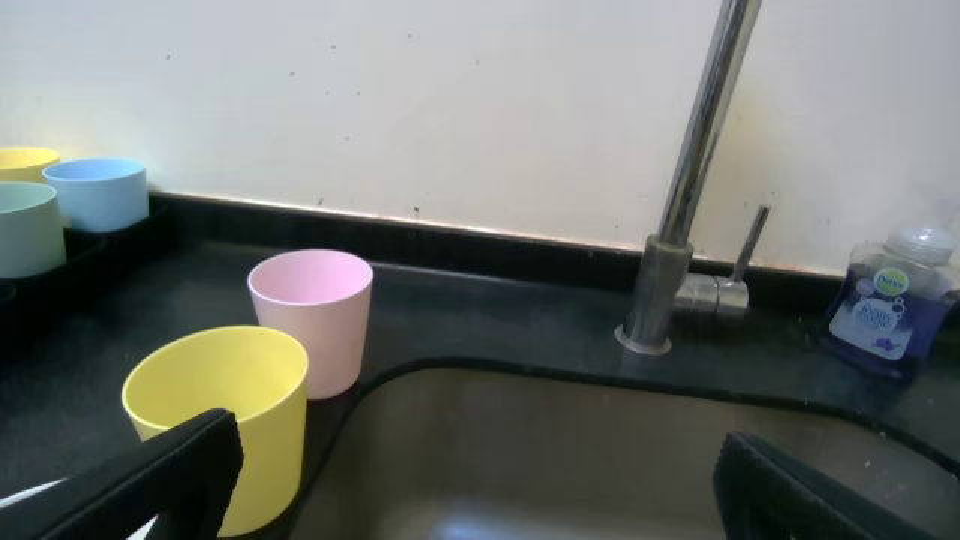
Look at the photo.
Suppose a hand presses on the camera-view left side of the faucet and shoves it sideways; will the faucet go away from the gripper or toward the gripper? away from the gripper
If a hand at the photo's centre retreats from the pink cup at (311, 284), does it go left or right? right
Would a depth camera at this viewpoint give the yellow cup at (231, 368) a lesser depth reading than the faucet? yes
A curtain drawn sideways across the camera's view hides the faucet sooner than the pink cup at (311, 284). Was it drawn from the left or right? right
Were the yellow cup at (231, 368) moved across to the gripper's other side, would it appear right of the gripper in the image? yes
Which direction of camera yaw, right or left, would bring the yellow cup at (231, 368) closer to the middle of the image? left
